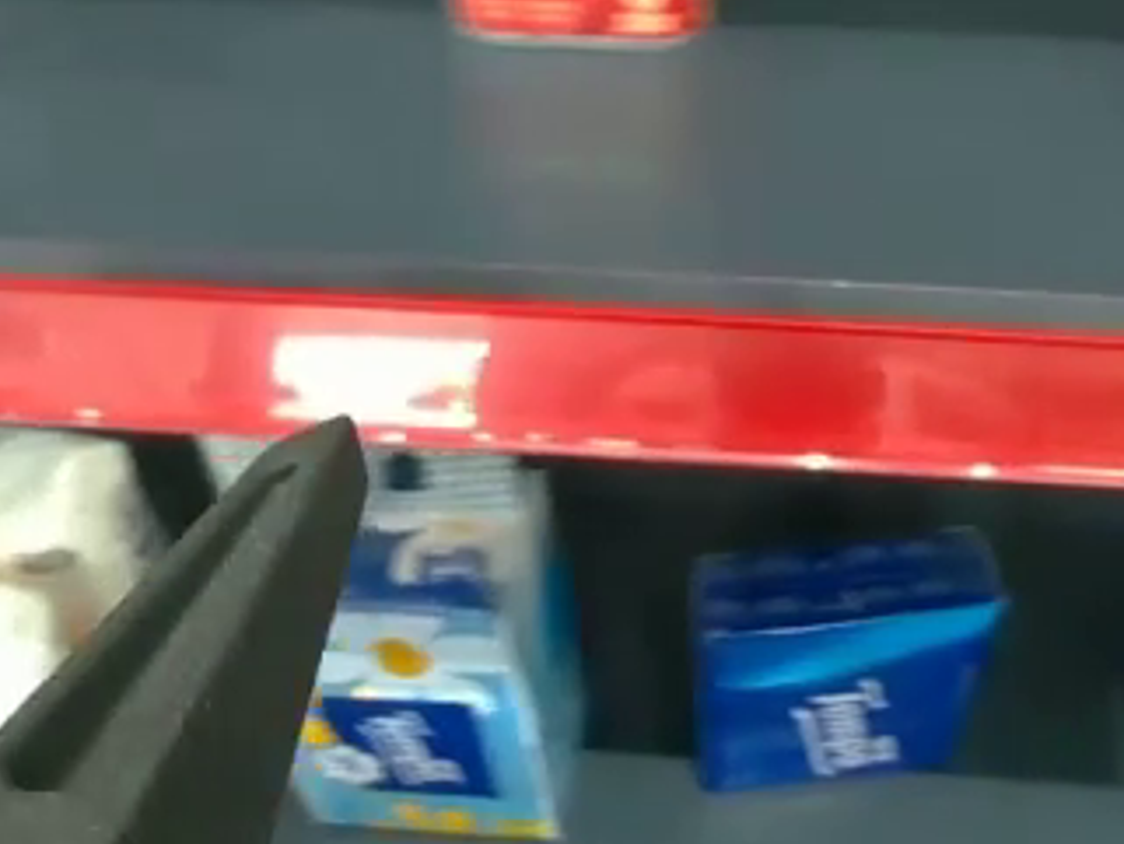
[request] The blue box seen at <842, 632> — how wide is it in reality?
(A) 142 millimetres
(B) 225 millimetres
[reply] (A) 142 millimetres
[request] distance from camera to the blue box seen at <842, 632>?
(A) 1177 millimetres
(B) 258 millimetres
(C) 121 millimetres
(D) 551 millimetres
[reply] (D) 551 millimetres
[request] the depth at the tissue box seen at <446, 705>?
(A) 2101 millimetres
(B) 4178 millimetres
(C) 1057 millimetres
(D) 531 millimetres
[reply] (D) 531 millimetres
